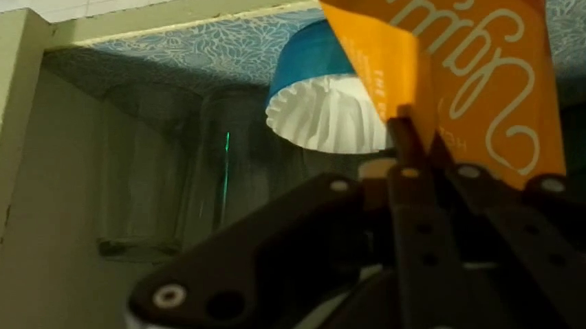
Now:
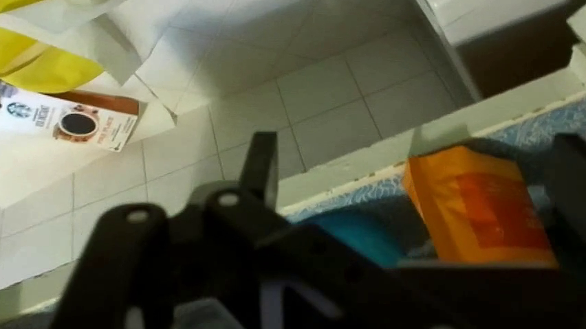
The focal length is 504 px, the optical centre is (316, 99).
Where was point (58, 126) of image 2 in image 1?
out of view
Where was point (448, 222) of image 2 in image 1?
hidden
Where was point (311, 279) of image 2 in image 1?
on the gripper
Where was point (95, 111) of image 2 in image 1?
out of view
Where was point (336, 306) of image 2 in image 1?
on the gripper
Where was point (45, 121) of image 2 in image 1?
out of view
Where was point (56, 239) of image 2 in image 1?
hidden
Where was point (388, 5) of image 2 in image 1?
out of view
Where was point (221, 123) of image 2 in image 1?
out of view
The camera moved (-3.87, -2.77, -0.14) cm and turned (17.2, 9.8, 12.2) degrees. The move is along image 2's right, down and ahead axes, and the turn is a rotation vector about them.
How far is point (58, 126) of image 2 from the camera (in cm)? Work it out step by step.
Match in image 1: out of view, so can't triangulate
Estimated depth ~ 68.4 cm
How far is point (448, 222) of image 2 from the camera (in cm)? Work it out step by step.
Match in image 1: hidden, so can't triangulate
Estimated depth ~ 28.5 cm
